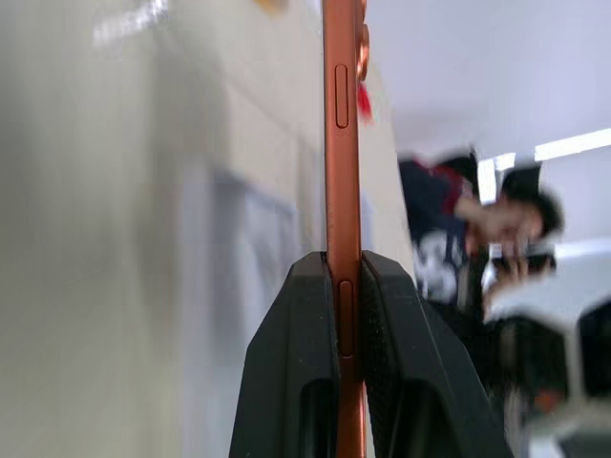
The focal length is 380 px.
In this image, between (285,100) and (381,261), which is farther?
(285,100)

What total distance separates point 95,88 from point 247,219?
0.371 feet

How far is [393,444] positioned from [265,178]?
0.23 m

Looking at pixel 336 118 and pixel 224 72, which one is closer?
pixel 336 118

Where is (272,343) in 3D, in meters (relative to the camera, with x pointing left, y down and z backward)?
(0.006, 0.020, -0.065)

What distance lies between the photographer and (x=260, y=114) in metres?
0.30

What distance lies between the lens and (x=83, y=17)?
0.16 metres

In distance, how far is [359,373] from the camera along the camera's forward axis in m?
0.08

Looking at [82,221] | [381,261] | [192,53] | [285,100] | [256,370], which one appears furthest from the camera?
[285,100]

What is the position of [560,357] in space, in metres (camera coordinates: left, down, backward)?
(-0.121, 0.060, -0.175)

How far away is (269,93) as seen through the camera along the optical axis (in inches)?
12.57

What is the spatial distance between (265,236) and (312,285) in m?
0.19

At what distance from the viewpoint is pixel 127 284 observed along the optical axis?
156 millimetres

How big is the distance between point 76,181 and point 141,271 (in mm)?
45

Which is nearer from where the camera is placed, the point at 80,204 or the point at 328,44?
the point at 328,44

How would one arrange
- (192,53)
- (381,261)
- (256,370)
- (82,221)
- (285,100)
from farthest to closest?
(285,100), (192,53), (82,221), (381,261), (256,370)

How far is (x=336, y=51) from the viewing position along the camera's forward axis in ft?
0.30

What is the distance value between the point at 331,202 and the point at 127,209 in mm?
113

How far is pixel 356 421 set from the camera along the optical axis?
3.28 inches

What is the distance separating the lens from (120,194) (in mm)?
162

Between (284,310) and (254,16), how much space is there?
0.32 meters

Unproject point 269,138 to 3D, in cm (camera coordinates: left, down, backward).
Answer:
(2.8, -7.4, -30.2)

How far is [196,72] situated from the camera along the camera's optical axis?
230 millimetres
